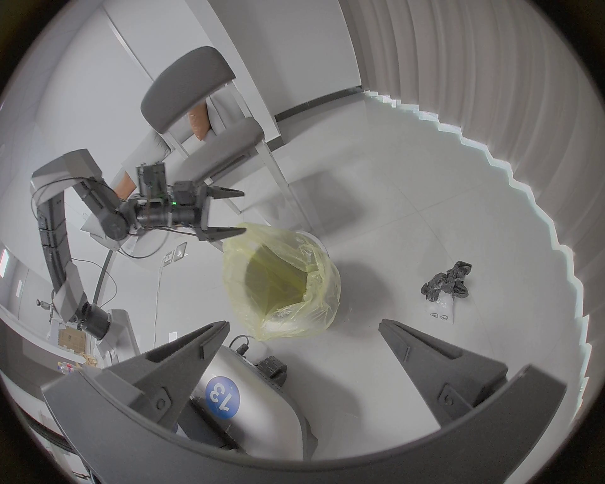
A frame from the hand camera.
[INFO] pixel x=238, y=139 depth from viewpoint: 36.1 centimeters.
[INFO] pixel x=238, y=139 ↔ pixel x=452, y=236 distance: 76.7 centimeters.
[INFO] pixel x=296, y=193 z-depth: 86.1 centimeters.
[INFO] sensor-to-pixel x=308, y=357 distance: 46.3 centimeters.
[INFO] straight-line distance pixel x=308, y=357 to pixel x=327, y=243: 42.1 centimeters.
[INFO] viewer distance to pixel x=327, y=243: 65.0 centimeters.
[INFO] nearer to lens (pixel x=452, y=236 / pixel x=262, y=186): Pixel x=452, y=236.
